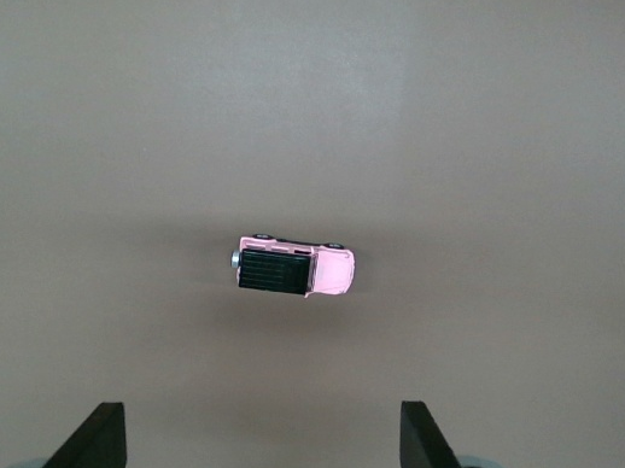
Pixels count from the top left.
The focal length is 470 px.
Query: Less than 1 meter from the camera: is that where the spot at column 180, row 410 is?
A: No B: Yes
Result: B
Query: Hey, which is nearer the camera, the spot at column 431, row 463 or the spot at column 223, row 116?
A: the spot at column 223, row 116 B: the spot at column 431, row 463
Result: B
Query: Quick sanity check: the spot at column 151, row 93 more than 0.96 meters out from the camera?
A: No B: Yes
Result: A
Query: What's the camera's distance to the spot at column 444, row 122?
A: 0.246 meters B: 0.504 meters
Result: B
